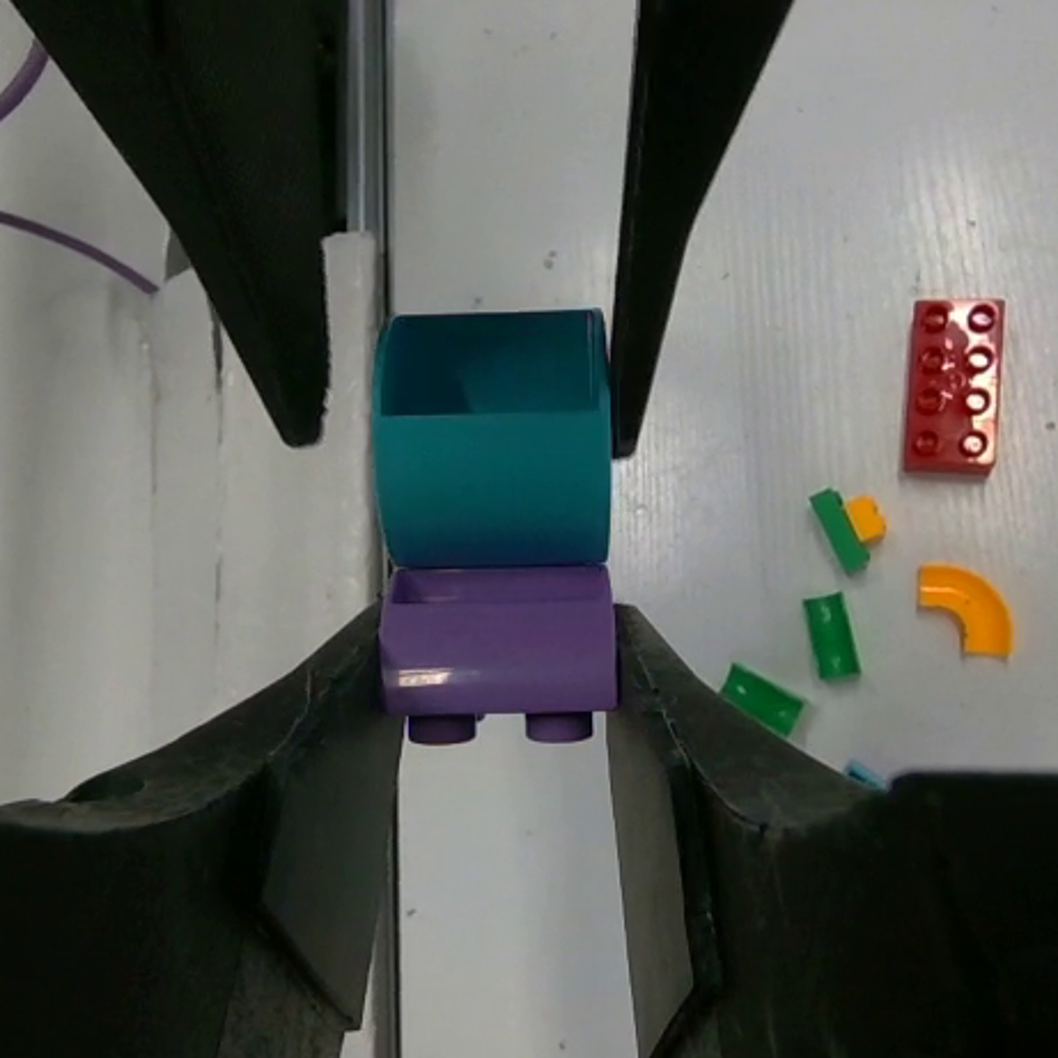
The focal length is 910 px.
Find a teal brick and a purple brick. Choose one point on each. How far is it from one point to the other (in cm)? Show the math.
Teal brick: at (492, 434), depth: about 11.8 cm
Purple brick: at (496, 643), depth: about 11.8 cm
Offset across the image: about 2.7 cm
Depth offset = 11.8 - 11.8 = 0.0 cm
Straight-line distance = sqrt(offset across the image^2 + depth offset^2) = sqrt(2.7^2 + 0.0^2) = 2.7 cm
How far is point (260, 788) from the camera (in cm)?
7.6
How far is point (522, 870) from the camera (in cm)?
38.4
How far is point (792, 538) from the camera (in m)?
0.366
